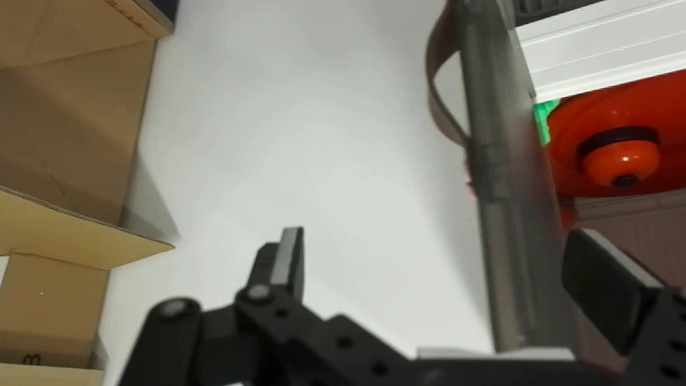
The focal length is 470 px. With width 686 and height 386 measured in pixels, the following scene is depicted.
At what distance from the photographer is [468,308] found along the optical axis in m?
0.597

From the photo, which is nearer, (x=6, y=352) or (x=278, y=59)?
(x=6, y=352)

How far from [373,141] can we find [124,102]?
1.930ft

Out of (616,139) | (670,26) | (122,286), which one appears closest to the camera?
(670,26)

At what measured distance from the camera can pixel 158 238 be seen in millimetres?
876

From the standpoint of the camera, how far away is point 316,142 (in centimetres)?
80.5

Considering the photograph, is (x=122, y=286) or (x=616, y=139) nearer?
(x=616, y=139)

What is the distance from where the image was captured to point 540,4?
382 mm

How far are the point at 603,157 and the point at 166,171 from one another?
772mm

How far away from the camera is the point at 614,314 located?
5.25 inches

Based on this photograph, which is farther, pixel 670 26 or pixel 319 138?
pixel 319 138

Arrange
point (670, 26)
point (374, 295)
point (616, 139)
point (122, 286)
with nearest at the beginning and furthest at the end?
point (670, 26) → point (616, 139) → point (374, 295) → point (122, 286)

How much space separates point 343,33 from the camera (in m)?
0.882

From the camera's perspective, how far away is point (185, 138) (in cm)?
95.4

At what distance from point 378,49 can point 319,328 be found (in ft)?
2.576

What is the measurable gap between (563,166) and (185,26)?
933mm

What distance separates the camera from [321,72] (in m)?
0.866

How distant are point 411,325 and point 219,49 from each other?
72.8cm

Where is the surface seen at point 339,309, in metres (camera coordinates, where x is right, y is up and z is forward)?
(-0.005, -0.165, 0.667)

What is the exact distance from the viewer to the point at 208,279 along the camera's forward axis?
786mm

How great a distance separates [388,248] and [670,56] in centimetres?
42.0

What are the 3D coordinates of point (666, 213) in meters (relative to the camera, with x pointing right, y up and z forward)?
(0.384, -0.024, 0.561)

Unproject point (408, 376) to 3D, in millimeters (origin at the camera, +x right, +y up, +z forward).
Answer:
(11, -32, 83)
